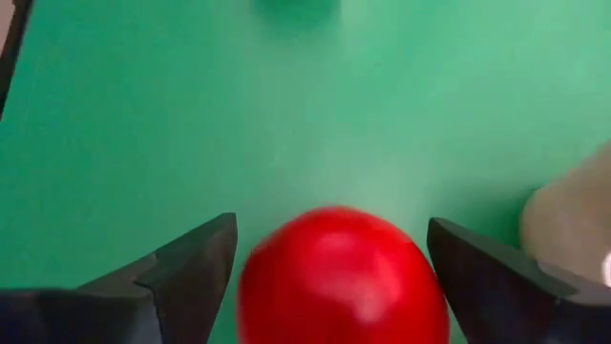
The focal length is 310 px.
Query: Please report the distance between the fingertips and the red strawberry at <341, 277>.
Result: About 0.032 metres.
